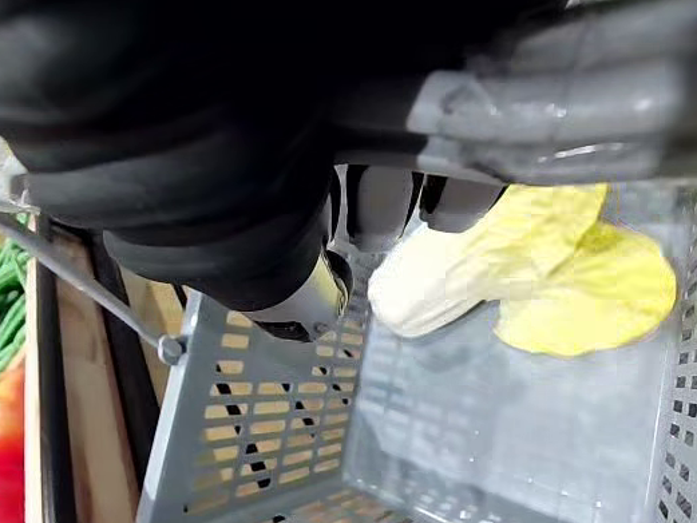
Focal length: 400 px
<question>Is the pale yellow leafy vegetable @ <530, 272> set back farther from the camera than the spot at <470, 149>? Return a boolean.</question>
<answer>true</answer>
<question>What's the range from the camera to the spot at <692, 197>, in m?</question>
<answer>The camera is 0.271 metres from the spot at <692, 197>.</answer>
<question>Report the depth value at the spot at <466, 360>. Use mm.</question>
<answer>Somewhere near 326 millimetres.</answer>
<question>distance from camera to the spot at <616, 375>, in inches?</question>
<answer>Depth: 11.0 inches.</answer>
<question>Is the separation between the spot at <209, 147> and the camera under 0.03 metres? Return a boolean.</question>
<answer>false</answer>
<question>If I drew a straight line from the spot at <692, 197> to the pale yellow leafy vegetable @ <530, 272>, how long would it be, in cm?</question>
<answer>Approximately 10.3 centimetres.</answer>
